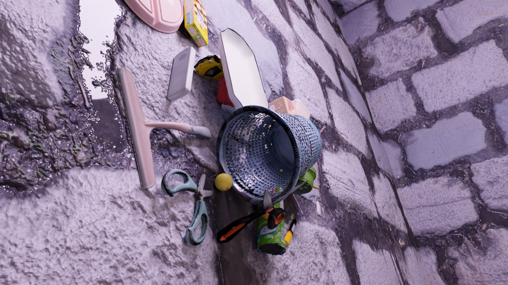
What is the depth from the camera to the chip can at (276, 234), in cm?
93.1
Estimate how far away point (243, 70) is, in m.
0.938
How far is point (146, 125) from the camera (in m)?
0.755
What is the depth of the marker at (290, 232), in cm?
103.6
